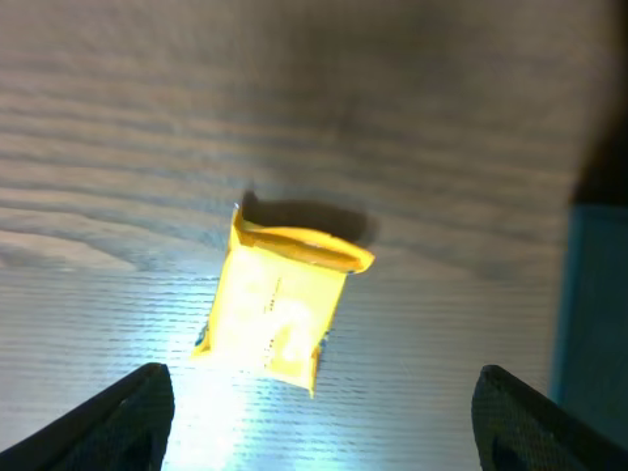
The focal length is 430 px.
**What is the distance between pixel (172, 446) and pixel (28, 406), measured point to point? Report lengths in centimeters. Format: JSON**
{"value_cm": 7.2}

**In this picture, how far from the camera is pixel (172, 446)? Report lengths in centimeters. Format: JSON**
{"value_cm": 21.3}

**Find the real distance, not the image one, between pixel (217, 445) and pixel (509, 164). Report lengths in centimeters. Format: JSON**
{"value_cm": 19.8}

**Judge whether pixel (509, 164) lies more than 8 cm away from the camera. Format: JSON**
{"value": true}

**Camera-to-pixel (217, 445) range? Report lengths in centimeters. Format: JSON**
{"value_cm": 21.4}

